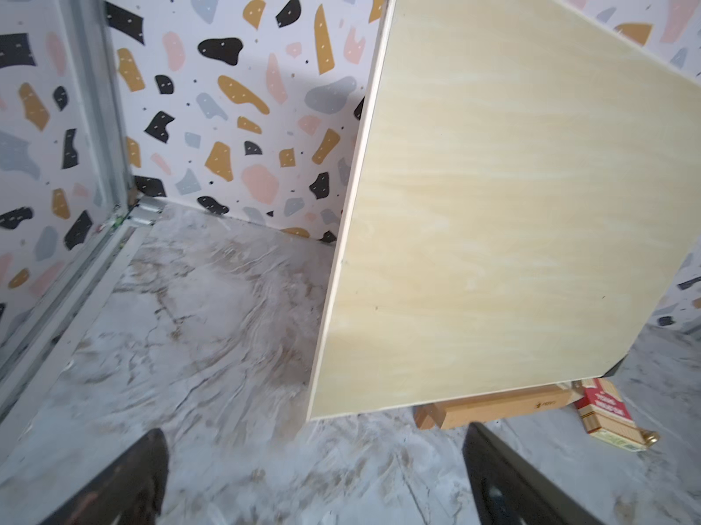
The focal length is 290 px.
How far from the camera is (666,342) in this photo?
66.5 cm

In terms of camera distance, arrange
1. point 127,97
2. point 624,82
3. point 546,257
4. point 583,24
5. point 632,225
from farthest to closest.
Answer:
point 127,97, point 632,225, point 546,257, point 624,82, point 583,24

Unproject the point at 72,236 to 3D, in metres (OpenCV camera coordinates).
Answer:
(-0.365, -0.032, 0.349)

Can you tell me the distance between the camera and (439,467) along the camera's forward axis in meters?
0.311

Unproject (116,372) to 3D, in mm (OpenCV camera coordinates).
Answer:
(-220, 97, 251)

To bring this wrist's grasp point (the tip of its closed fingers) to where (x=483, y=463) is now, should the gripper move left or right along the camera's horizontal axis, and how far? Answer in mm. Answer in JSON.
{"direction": "right", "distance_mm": 47}

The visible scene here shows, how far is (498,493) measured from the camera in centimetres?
8.0

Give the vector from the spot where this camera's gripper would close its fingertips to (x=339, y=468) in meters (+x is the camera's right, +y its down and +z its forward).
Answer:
(-0.001, 0.129, 0.179)

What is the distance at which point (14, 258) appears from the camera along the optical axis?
0.874 feet

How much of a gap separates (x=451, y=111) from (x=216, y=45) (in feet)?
0.963

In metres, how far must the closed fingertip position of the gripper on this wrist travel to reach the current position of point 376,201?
0.136

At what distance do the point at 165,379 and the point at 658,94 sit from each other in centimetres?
46.9

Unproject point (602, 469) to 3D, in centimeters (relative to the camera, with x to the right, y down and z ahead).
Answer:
(30.2, 23.5, 38.7)

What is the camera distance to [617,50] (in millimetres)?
222

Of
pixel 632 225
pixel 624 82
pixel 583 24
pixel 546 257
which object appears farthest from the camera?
pixel 632 225

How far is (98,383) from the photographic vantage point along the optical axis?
240 millimetres

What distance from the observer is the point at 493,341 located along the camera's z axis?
29.9 centimetres

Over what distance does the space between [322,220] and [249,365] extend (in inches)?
10.40

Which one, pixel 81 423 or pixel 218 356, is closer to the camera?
pixel 81 423

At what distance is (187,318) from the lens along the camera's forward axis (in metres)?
0.313

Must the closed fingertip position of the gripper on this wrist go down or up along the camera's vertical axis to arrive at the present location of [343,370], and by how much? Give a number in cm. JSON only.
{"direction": "down", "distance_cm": 2.9}

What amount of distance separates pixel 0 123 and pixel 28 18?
0.310 ft

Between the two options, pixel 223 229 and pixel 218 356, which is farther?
pixel 223 229

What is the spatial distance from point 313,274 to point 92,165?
32.8 cm

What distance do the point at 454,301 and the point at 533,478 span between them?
18.8cm

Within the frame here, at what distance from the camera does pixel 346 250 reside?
0.197m

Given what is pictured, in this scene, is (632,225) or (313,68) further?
(313,68)
